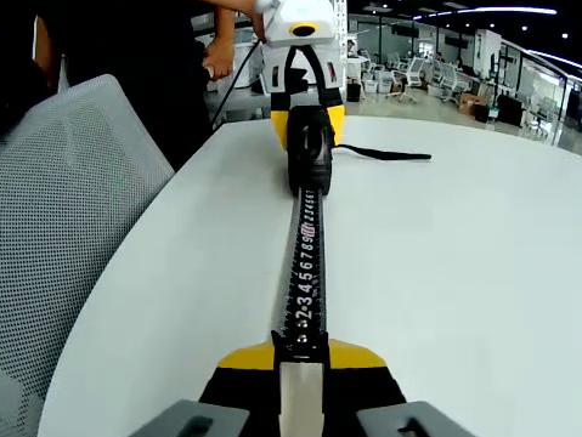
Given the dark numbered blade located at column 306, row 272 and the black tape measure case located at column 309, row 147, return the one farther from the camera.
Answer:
The black tape measure case, by depth.
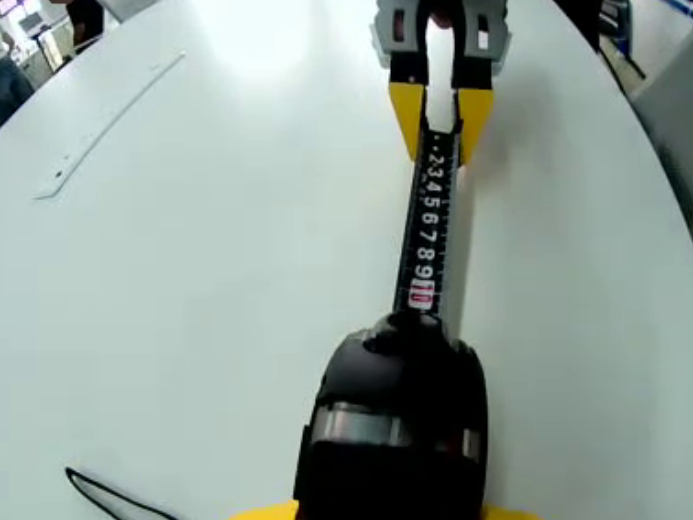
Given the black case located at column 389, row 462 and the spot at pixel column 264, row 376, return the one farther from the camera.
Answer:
The spot at pixel column 264, row 376, by depth.
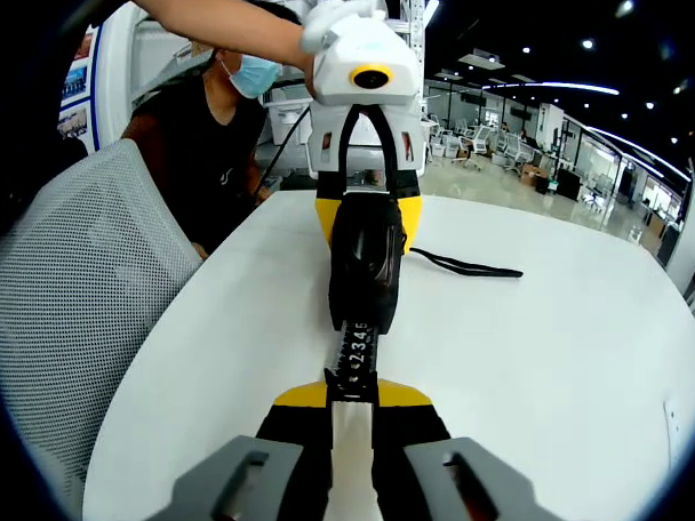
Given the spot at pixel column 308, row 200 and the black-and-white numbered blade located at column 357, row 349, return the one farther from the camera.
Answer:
The spot at pixel column 308, row 200, by depth.
